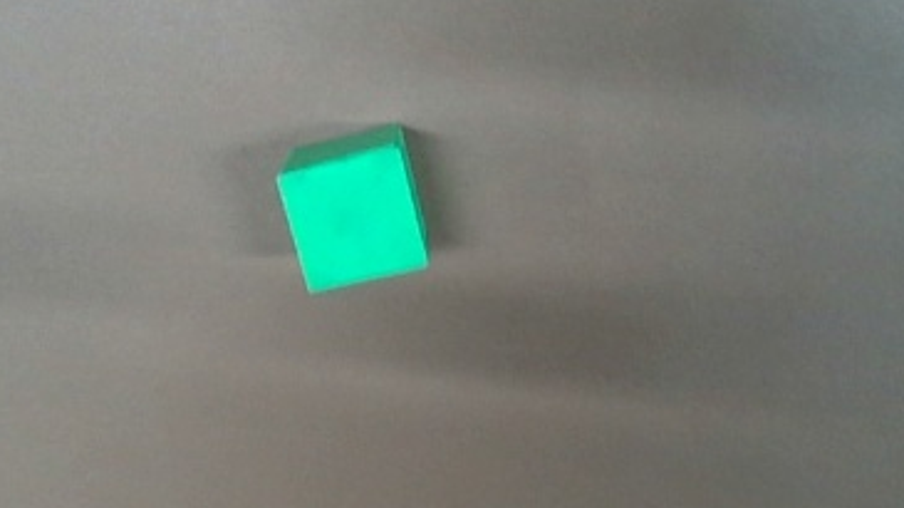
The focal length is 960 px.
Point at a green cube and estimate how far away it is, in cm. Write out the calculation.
Position in the image: (360, 211)
Edges: (287, 223), (420, 194)
Size in the image = √((420 - 287)² + (223 - 194)²) = 136 px
Real size ≈ 3.6 cm
Distance = focal length × real size / size in the image = 960 × 3.6 / 136 = 25.4 cm
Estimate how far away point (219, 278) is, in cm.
30.3
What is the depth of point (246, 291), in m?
0.303
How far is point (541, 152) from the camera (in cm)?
28.5
